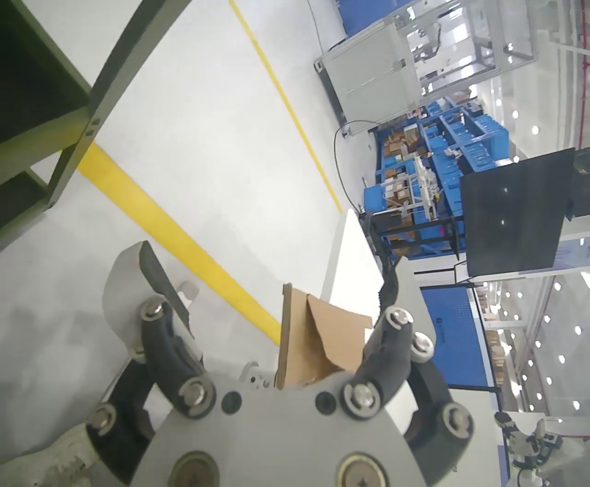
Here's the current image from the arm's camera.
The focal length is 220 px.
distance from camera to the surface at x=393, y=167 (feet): 13.8
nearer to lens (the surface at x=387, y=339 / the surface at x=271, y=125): surface at x=387, y=339
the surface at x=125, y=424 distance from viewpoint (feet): 0.2
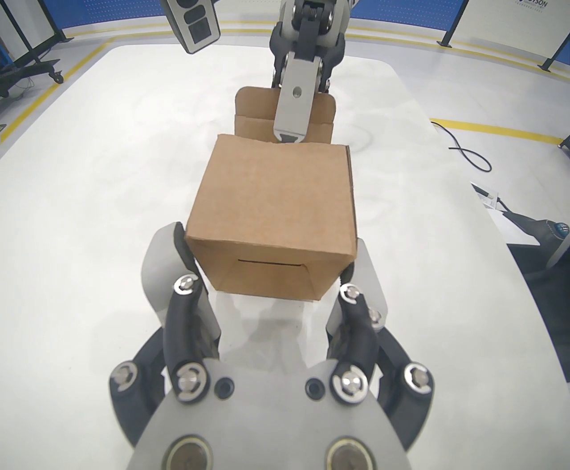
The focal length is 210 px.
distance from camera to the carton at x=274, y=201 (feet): 0.4
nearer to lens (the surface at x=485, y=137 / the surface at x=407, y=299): surface at x=407, y=299
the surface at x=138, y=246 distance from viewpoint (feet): 0.6
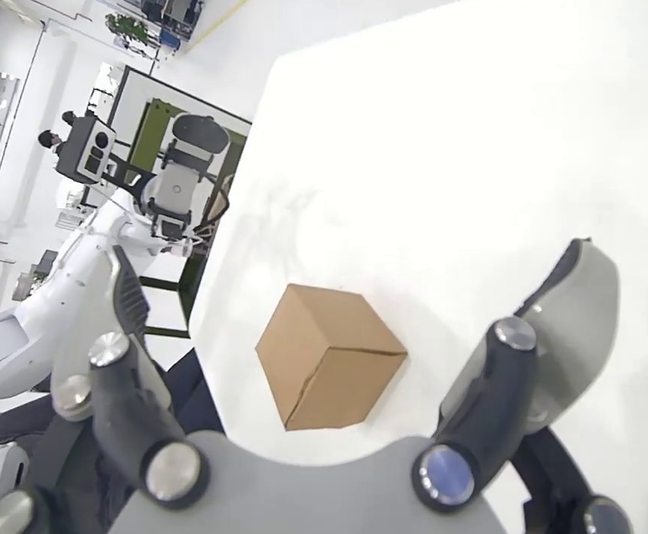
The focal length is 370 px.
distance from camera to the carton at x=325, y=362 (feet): 0.9
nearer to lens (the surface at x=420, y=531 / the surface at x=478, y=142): surface at x=420, y=531
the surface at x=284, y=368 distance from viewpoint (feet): 1.0
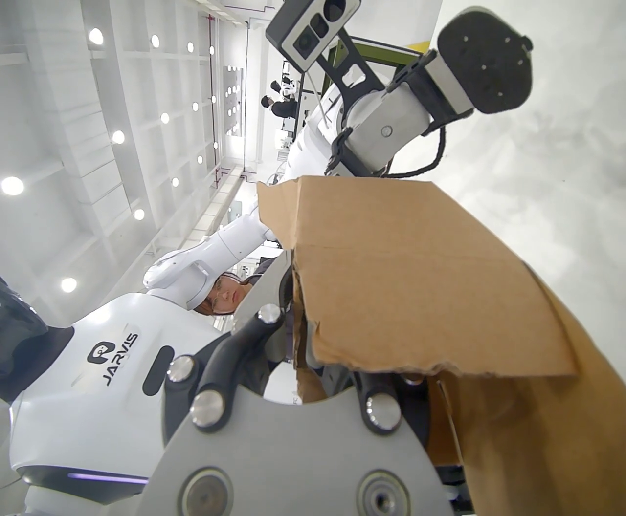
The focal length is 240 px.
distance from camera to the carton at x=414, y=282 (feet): 0.2
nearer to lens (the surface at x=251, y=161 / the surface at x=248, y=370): surface at x=248, y=370
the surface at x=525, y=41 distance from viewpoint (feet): 0.3
